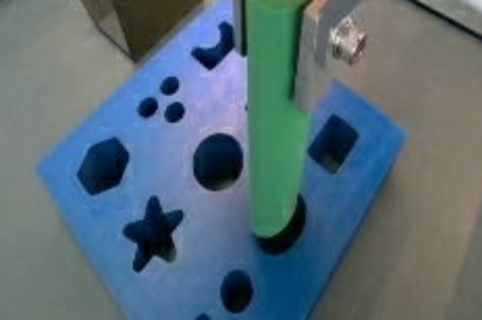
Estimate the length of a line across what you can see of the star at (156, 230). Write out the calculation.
Actual size ≈ 3.9 cm
Edges: (129, 238), (179, 224)
Size in the image = √((179 − 129)² + (238 − 224)²) = 52 px
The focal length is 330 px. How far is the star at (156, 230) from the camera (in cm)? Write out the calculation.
Depth = focal length × actual size / size in the image = 330 × 3.9 / 52 = 24.8 cm
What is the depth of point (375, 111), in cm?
29.4
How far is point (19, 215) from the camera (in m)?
0.310
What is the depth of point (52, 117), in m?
0.363
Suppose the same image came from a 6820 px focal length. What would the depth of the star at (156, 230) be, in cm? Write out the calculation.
Depth = focal length × actual size / size in the image = 6820 × 3.9 / 52 = 511.5 cm
